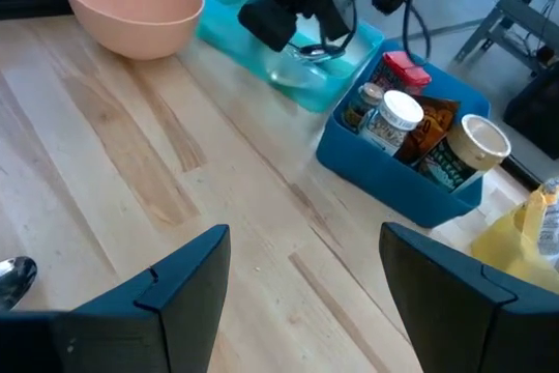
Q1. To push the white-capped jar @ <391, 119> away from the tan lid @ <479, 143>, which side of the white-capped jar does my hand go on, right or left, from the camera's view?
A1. Right

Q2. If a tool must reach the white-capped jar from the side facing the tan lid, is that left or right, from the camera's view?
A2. Right

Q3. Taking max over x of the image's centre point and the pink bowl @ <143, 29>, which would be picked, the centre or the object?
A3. The centre

